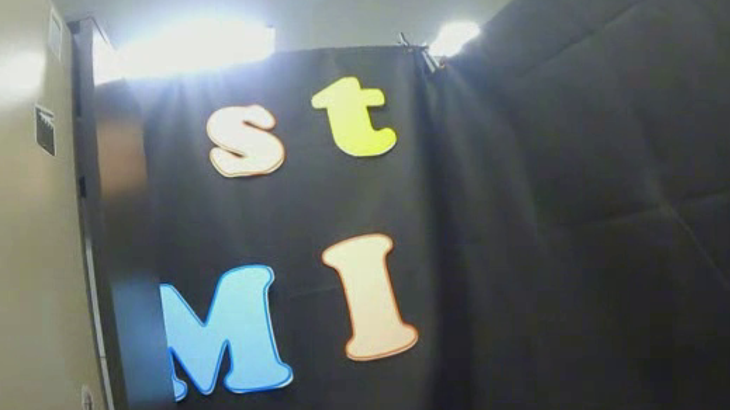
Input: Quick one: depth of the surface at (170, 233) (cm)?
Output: 87.6 cm
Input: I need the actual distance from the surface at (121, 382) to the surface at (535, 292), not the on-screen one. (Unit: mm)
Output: 800 mm
